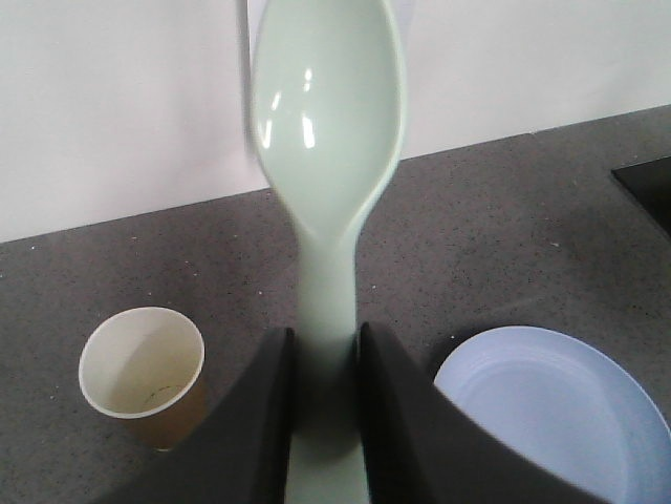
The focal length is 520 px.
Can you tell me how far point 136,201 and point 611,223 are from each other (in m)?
0.581

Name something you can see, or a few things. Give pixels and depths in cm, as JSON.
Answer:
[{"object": "spoon", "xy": [326, 148], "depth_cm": 12.5}]

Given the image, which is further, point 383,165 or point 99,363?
point 99,363

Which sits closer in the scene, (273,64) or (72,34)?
(273,64)

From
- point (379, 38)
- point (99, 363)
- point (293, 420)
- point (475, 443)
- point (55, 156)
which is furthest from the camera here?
point (55, 156)

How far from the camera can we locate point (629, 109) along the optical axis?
76.3 centimetres

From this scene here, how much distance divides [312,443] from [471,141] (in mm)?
668

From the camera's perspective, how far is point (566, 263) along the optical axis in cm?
60.9

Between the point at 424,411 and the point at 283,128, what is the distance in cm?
7.4

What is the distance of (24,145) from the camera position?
0.529 meters

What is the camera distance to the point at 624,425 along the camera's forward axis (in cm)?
49.1

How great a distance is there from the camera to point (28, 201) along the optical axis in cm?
58.6

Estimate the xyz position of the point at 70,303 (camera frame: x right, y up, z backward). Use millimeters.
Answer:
(-259, -75, -540)

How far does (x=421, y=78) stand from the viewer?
23.88 inches

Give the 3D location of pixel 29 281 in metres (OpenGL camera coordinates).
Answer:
(-0.308, -0.054, -0.553)

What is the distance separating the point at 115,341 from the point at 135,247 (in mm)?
199

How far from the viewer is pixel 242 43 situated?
0.510 metres

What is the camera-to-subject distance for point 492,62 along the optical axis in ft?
2.034
